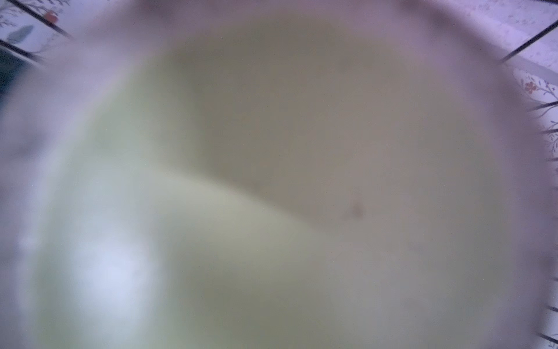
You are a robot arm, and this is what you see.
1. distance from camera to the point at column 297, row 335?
The point at column 297, row 335 sits about 5.8 cm away.
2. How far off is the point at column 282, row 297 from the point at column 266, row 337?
approx 1.6 cm
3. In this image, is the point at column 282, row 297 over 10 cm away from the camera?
no
